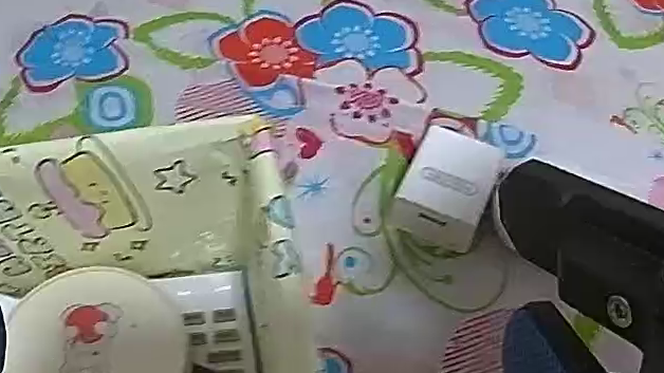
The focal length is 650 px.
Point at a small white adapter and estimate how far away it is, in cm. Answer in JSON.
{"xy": [439, 206], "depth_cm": 26.9}
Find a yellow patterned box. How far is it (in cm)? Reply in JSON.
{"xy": [191, 197], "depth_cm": 22.9}
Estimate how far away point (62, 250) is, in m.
0.240
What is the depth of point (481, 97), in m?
0.340
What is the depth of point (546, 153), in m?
0.310
